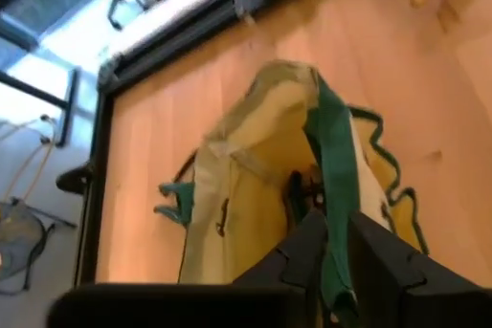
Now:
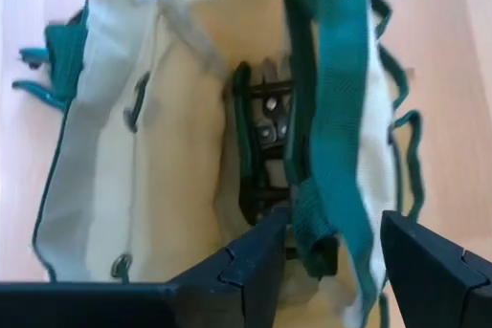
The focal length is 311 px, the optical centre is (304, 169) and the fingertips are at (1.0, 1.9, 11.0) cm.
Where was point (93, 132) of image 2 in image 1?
[200, 240]
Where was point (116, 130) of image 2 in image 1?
[212, 237]
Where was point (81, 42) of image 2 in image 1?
[192, 190]
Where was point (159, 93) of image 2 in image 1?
[236, 208]
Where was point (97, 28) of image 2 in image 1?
[199, 181]
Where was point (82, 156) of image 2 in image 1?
[195, 255]
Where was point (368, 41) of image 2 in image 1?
[354, 151]
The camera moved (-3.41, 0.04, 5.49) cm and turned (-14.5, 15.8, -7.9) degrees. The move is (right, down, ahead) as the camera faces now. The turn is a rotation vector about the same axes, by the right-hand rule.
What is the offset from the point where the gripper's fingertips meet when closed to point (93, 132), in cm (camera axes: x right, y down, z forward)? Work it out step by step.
In image 1: (200, 240)
Lens distortion: small, but the point shifts too little to triangulate reliably
Estimated depth ≈ 10.7 cm
Right of the camera = (x - centre x) × depth / focal length = (93 - 304) × 10.7 / 311 = -7.3 cm
Down from the camera = (y - centre y) × depth / focal length = (132 - 169) × 10.7 / 311 = -1.3 cm
Offset = (right, down, depth) - fingertips = (-7.3, -1.3, 10.7) - (1.0, 1.9, 11.0) = (-8.3, -3.2, -0.3) cm
Between the fingers? no
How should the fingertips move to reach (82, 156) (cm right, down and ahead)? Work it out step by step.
In image 1: (195, 255)
Lens distortion: small
Without the rotation = (195, 255) rotated by (14.5, -15.8, 7.9) degrees = (84, 157)
Disparity in x = 84 - 82 = 2 px, too small to triangulate
Estimated depth ≈ 10.4 cm
Right of the camera = (x - centre x) × depth / focal length = (82 - 304) × 10.4 / 311 = -7.4 cm
Down from the camera = (y - centre y) × depth / focal length = (156 - 169) × 10.4 / 311 = -0.4 cm
Offset = (right, down, depth) - fingertips = (-7.4, -0.4, 10.4) - (1.0, 1.9, 11.0) = (-8.4, -2.3, -0.6) cm
Between the fingers? no
